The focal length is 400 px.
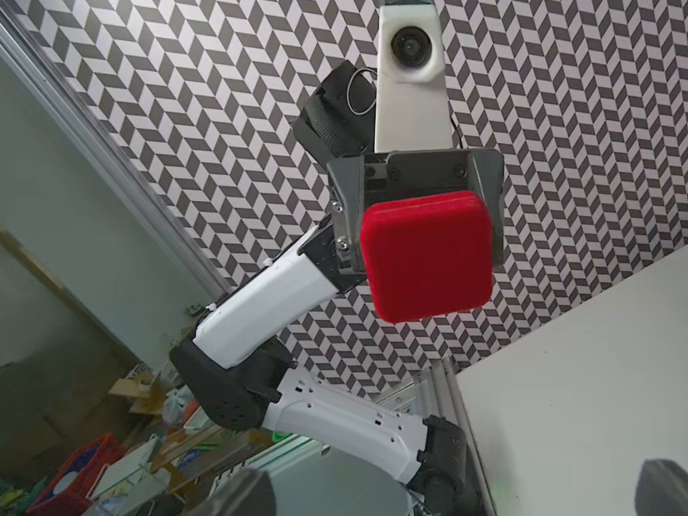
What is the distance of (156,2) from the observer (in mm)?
604

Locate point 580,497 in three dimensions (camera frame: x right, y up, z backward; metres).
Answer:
(0.300, -0.286, -0.468)

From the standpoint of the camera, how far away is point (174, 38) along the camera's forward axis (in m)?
0.619

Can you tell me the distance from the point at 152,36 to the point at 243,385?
468mm

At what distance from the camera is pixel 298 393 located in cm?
50.2

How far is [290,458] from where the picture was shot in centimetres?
84.7

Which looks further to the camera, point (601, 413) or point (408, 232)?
point (601, 413)

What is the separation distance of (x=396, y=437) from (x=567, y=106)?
1.780 ft

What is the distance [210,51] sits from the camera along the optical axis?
2.040ft

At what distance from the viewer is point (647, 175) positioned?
0.622m

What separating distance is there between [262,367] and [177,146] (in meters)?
0.369

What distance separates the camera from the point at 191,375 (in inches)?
19.23

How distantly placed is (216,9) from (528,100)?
1.559ft

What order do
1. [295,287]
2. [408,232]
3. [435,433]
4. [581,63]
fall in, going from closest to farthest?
[408,232] < [295,287] < [435,433] < [581,63]

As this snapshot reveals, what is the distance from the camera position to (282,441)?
896mm

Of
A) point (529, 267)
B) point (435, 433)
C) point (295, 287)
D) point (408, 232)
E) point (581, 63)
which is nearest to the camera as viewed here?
point (408, 232)

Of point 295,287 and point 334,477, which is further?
point 334,477

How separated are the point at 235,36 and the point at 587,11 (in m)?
0.523

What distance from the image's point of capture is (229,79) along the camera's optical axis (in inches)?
24.96

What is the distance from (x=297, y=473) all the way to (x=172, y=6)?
744 mm

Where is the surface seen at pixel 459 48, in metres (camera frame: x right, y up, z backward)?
(0.178, 0.297, -0.580)

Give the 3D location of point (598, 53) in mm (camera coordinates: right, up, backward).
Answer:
(403, 305, -562)

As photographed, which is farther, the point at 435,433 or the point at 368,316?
the point at 368,316
